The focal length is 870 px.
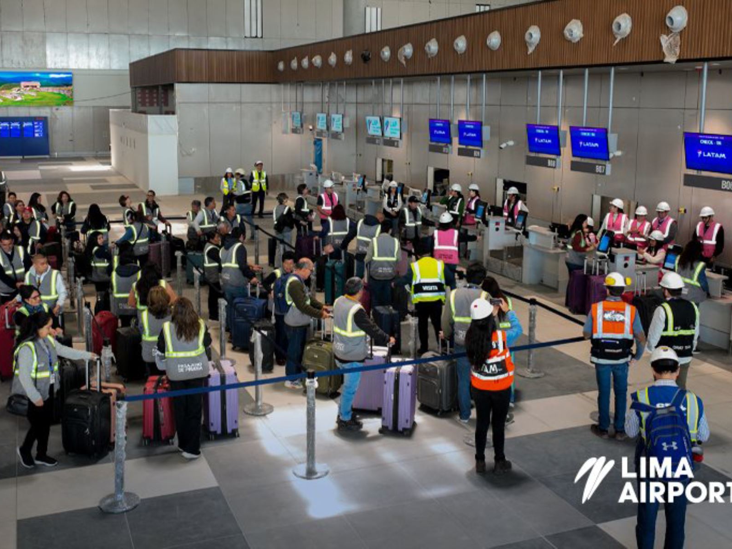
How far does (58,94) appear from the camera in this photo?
47.3 meters

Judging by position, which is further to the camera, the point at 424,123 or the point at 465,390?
the point at 424,123

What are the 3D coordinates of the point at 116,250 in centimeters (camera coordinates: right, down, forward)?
(-455, -43, 1584)

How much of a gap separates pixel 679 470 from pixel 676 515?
42 cm

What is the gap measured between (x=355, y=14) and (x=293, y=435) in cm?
2308

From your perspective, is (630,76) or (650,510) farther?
(630,76)

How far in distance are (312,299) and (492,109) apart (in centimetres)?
1261

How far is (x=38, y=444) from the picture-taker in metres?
8.14

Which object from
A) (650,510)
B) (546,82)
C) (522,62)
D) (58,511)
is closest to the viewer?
(650,510)

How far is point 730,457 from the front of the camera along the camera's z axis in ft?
27.7

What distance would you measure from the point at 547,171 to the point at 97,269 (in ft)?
33.9

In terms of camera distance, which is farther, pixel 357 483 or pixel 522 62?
pixel 522 62

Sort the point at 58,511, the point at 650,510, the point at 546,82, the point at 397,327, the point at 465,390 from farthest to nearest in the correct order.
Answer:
the point at 546,82 → the point at 397,327 → the point at 465,390 → the point at 58,511 → the point at 650,510

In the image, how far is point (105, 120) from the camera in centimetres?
4898

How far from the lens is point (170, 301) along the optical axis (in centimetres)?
921

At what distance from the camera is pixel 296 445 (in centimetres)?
871

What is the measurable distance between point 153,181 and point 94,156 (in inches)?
758

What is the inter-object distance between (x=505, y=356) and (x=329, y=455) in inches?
79.5

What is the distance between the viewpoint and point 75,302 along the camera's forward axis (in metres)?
14.8

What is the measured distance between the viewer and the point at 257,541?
6755 millimetres

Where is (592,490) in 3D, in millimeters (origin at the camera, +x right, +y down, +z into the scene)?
(1990, 1902, 7656)

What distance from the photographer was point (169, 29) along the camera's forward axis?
1792 inches

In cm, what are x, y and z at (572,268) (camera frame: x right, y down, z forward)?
(354, -10, 1493)
